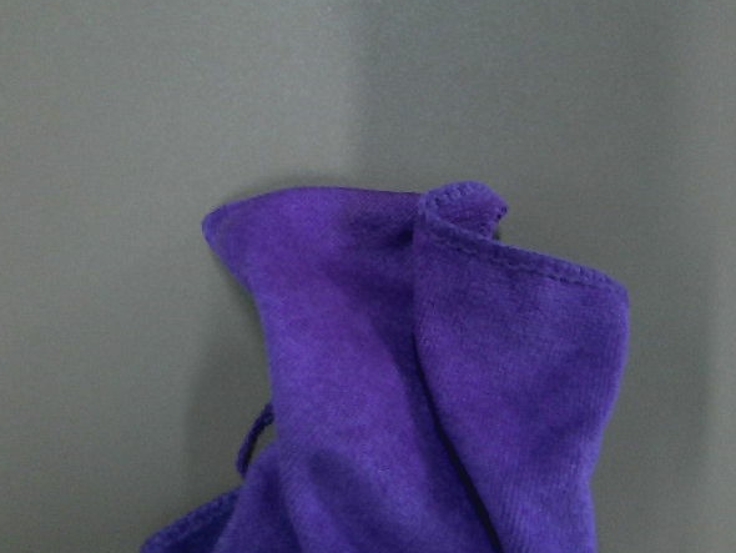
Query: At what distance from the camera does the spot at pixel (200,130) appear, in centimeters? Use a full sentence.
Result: The z-distance from the camera to the spot at pixel (200,130) is 17.8 centimeters.
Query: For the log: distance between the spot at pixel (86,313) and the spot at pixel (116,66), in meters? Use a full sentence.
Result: The estimated distance from the spot at pixel (116,66) to the spot at pixel (86,313) is 0.076 meters.
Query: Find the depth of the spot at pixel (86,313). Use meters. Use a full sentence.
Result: The camera sees the spot at pixel (86,313) at a depth of 0.178 meters.
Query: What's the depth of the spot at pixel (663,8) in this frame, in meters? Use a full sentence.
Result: The spot at pixel (663,8) has a depth from the camera of 0.179 meters.
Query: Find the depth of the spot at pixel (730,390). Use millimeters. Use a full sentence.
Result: The spot at pixel (730,390) lies at roughly 179 millimeters from the camera.
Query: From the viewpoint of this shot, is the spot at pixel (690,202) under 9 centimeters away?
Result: Nope.
